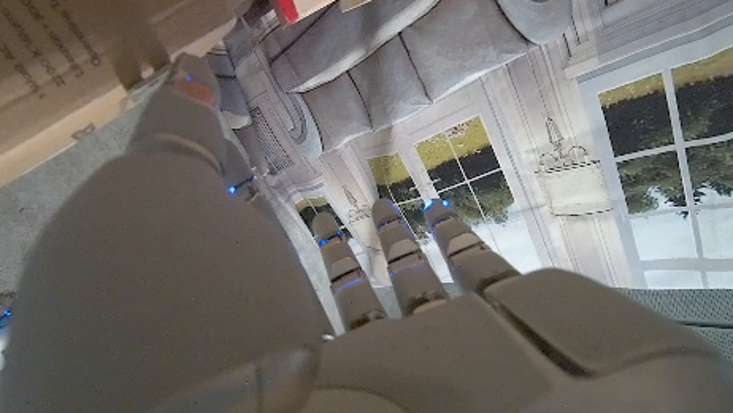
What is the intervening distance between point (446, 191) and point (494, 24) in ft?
1.103

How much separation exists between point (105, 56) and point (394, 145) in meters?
0.745

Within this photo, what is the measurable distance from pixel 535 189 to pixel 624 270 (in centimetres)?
24.4

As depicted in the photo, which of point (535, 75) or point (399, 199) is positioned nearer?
point (535, 75)

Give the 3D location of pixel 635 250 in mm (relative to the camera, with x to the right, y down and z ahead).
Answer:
(534, 84, 789)

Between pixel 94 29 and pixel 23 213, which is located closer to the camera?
pixel 94 29

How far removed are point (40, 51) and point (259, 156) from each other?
1.002 meters

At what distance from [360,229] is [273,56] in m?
0.538

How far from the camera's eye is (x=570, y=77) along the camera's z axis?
67.3 centimetres

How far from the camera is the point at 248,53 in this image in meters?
0.924

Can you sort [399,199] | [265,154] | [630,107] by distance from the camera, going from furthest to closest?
[265,154] > [399,199] > [630,107]

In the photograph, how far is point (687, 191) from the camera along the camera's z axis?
691 millimetres

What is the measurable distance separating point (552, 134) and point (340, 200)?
58.2 cm

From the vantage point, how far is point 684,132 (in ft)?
2.129

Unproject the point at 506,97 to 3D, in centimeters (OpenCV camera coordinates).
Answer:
(26.3, -18.9, 73.4)

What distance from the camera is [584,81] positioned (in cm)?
66.8

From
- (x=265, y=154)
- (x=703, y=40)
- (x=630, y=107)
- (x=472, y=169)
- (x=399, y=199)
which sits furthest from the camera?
(x=265, y=154)

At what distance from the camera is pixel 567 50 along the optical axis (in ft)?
2.140

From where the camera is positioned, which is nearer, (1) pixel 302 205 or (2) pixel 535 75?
(2) pixel 535 75

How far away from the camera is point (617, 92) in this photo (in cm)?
65.6

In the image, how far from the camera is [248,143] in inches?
42.62

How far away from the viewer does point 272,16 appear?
85.3 centimetres

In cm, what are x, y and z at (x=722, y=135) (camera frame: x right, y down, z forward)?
(54.1, -9.7, 63.0)
